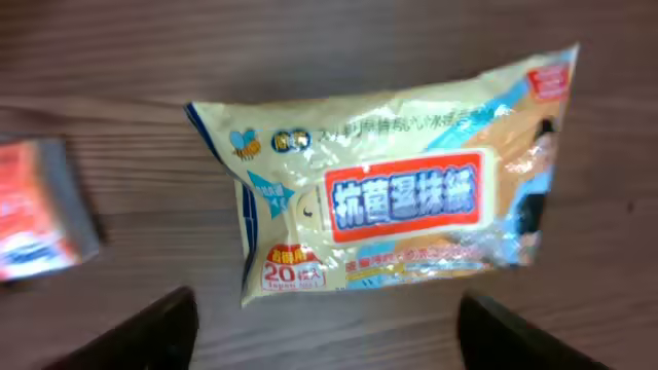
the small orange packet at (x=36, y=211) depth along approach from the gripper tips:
86 millimeters
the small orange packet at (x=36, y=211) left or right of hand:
left
